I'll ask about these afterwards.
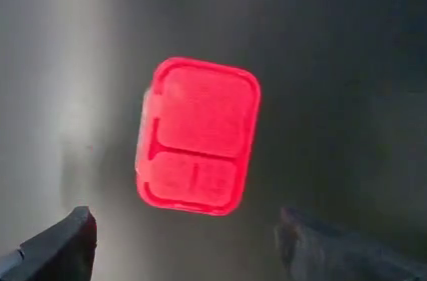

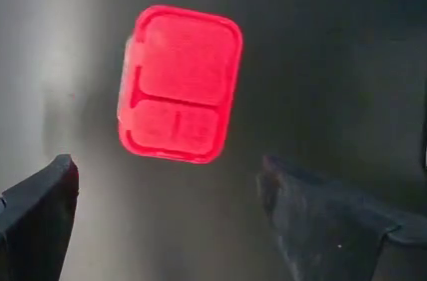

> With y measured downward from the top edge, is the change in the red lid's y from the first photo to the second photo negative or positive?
Negative.
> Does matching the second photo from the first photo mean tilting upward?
No.
